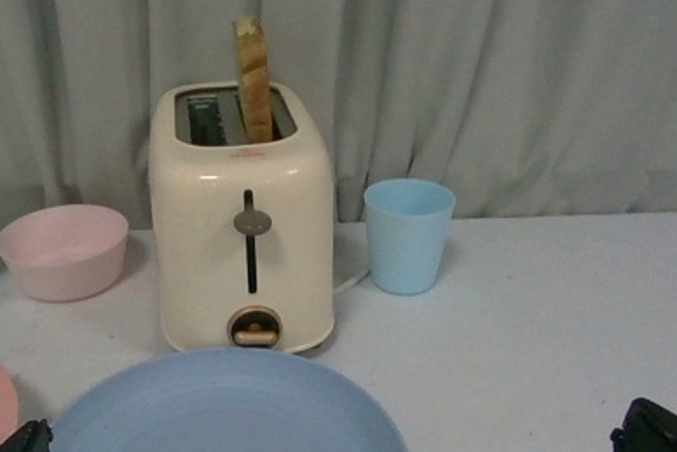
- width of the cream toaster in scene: 5 in.
